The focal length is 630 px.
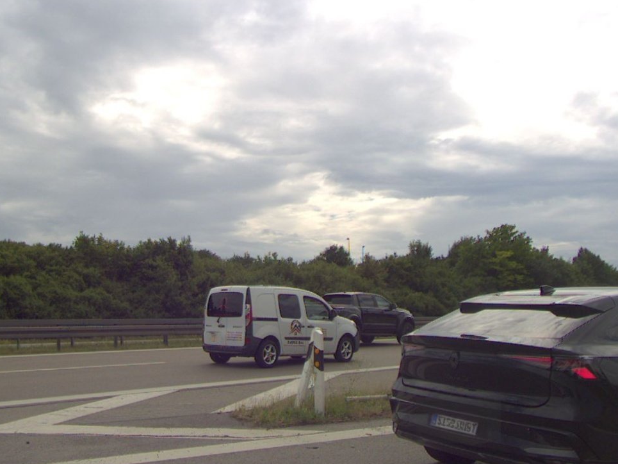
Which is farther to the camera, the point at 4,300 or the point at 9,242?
the point at 9,242

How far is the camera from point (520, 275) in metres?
85.6

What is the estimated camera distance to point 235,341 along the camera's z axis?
43.4 feet

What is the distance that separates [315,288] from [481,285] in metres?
31.0

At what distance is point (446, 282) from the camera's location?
245 feet

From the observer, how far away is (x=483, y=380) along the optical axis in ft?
12.6

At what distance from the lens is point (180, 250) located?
158 feet

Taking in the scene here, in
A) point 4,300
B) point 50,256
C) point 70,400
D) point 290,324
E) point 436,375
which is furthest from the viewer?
point 50,256

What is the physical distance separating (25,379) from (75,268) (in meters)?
32.1

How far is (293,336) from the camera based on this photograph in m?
14.5

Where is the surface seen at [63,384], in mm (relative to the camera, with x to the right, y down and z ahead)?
(-3847, 2291, 9326)

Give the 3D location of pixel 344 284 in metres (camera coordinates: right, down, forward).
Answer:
(3.10, 4.67, 58.63)

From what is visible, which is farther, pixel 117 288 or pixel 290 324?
pixel 117 288

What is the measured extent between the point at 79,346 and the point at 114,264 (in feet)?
96.0

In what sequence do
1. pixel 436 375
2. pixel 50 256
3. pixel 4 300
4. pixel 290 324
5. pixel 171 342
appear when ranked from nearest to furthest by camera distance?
pixel 436 375, pixel 171 342, pixel 290 324, pixel 4 300, pixel 50 256

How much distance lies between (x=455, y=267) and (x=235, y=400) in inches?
3017

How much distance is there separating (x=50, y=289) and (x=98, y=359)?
82.8 feet

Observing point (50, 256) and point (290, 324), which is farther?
point (50, 256)

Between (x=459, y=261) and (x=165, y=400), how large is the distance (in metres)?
77.9

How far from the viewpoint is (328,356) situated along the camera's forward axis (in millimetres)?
4225

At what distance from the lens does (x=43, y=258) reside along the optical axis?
1584 inches

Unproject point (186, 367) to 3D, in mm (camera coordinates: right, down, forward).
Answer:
(-2443, 2600, 12310)

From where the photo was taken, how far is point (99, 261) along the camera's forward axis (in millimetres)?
44095
